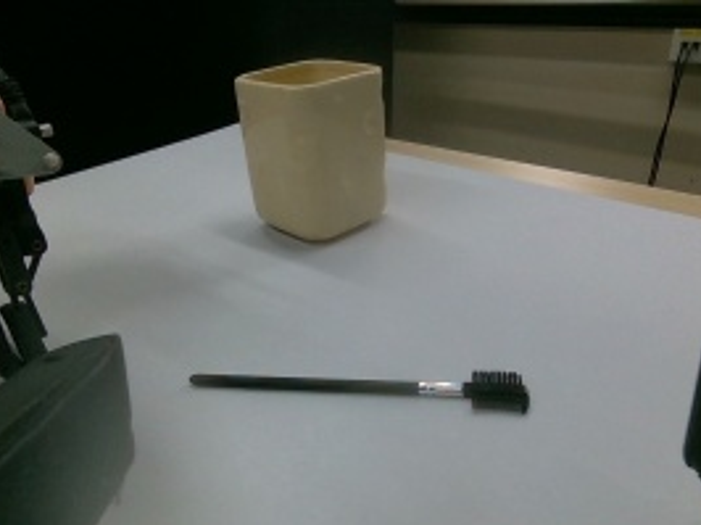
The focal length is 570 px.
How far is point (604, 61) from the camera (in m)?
1.37
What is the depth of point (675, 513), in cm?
20.4
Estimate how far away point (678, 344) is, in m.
0.29
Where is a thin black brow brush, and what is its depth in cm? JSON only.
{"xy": [494, 389], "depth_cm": 26.2}
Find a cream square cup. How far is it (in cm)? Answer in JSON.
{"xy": [312, 101], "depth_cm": 35.8}
